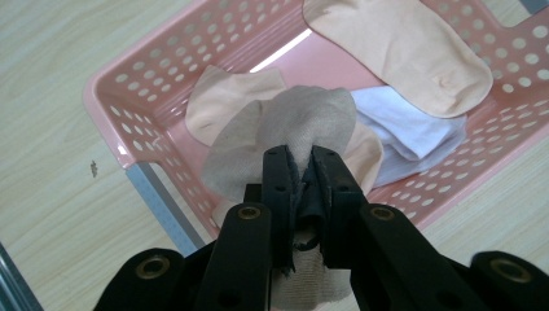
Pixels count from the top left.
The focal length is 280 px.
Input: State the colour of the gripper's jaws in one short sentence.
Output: The gripper's jaws are black.
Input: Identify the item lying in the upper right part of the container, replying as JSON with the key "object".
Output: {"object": "sock"}
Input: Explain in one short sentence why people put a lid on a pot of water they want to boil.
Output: A lid traps heat, so the water boils sooner.
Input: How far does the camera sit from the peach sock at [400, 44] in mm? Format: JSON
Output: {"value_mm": 262}
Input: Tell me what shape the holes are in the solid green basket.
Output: The basket is pink, with rounded holes.
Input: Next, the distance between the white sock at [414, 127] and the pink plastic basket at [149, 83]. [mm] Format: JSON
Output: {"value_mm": 223}
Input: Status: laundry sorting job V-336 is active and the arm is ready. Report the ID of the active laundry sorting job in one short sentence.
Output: The active laundry sorting job is V-336.
